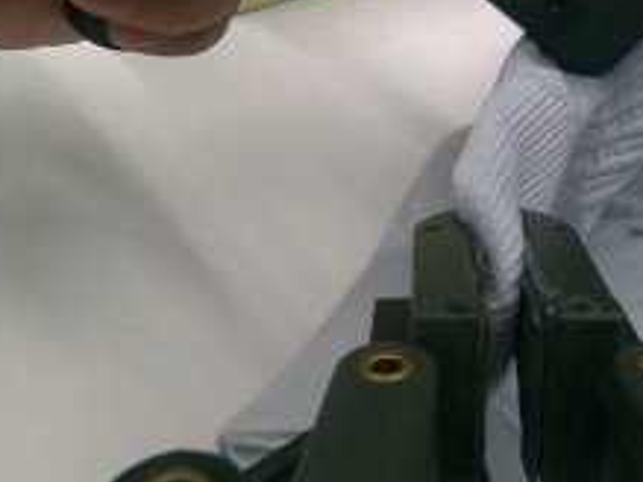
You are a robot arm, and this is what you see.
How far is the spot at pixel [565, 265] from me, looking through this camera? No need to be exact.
8 cm

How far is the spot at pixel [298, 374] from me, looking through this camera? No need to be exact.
20 cm

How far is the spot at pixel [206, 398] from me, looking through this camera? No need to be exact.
19 cm

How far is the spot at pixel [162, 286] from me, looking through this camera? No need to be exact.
22 cm

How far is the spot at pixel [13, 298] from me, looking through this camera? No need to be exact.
22 cm

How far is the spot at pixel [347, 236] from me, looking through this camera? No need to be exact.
23 cm

